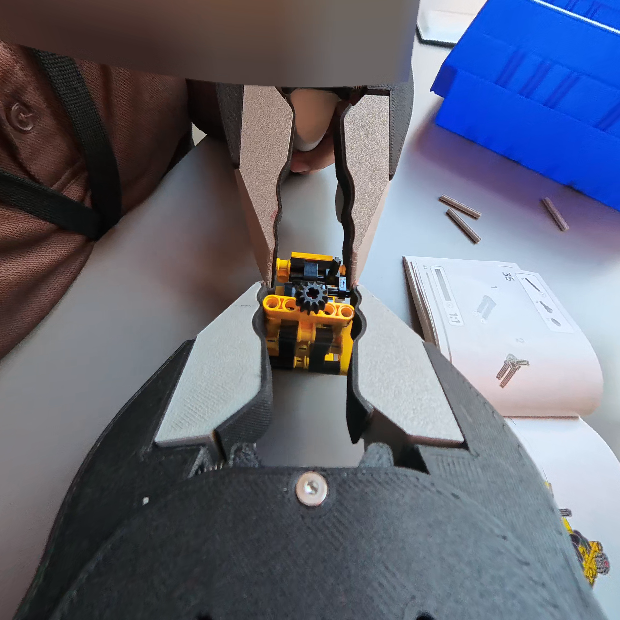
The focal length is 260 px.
What's the range from the camera to point (336, 366)? I need it in inches. Roughly is fine. Digits only. Answer: 6
What's the range from the camera to point (586, 224)? I need it in inches. Roughly is fine. Digits only. Answer: 10
What's the range from the camera to point (35, 285)? I need it in inches. Roughly is fine. Digits only. Answer: 6
What's the range from the camera to point (173, 400)? I need it in inches. Roughly is fine. Digits only. Answer: 3
What's the range from the camera to point (251, 319)? I need it in inches. Roughly is fine. Digits only. Answer: 4
What's the range from the camera to point (356, 116)? I need it in inches. Roughly is fine. Digits only. Answer: 5
Find the depth of point (340, 424). I need it in inches. Roughly is fine. Digits only. Answer: 6
how far is it point (586, 224) to point (340, 424)
I need it in inches. Roughly is fine. Digits only. Answer: 12
